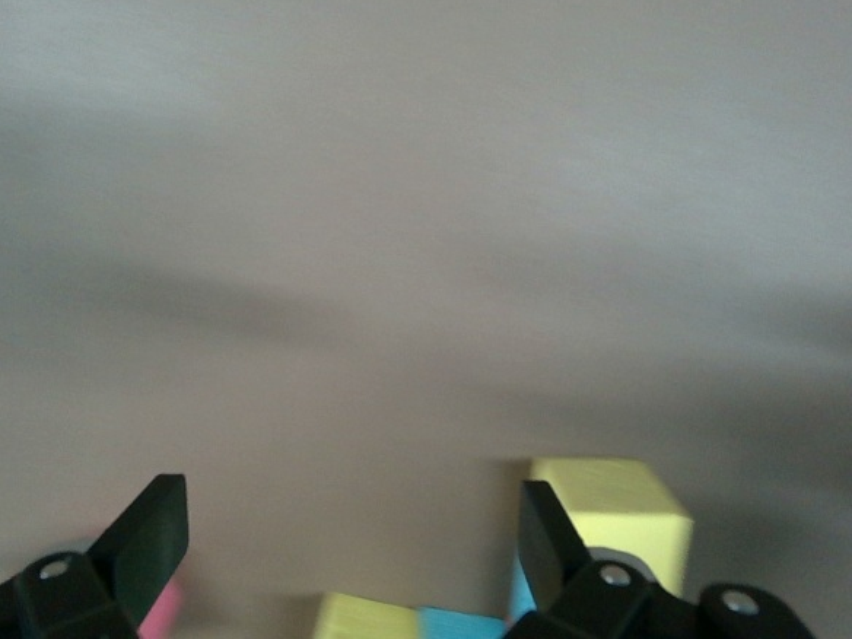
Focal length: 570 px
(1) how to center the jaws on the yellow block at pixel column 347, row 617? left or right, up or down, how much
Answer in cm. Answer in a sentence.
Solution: Along its own axes, the gripper should go toward the yellow block at pixel column 347, row 617 by 1.6 cm to the left and 15.5 cm down.
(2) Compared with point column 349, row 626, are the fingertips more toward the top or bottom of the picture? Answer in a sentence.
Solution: The fingertips are closer to the top edge than point column 349, row 626.
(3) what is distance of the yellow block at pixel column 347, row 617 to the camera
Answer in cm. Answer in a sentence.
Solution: In this image, the depth of the yellow block at pixel column 347, row 617 is roughly 35.1 cm.
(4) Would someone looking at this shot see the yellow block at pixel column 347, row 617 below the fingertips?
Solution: Yes.
